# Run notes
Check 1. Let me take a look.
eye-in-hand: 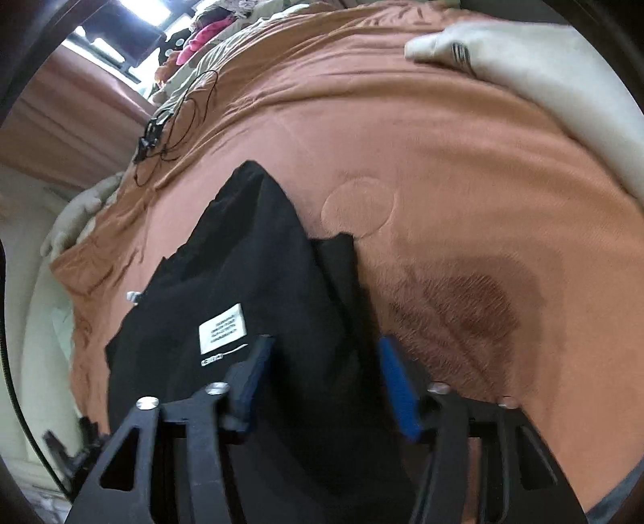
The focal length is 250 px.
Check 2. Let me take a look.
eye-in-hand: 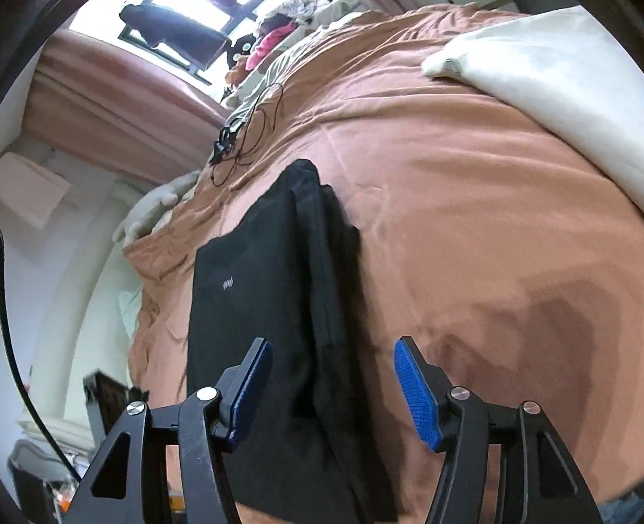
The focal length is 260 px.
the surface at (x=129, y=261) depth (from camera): 1021 millimetres
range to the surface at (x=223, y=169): 801 millimetres
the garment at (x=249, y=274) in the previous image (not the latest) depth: 145 millimetres
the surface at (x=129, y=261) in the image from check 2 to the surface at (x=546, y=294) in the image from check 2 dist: 1404 millimetres
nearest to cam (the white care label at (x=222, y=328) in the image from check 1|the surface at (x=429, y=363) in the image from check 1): the surface at (x=429, y=363) in the image from check 1
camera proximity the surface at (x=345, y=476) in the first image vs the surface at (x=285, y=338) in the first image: the surface at (x=345, y=476) in the first image
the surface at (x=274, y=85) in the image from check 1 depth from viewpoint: 348 millimetres
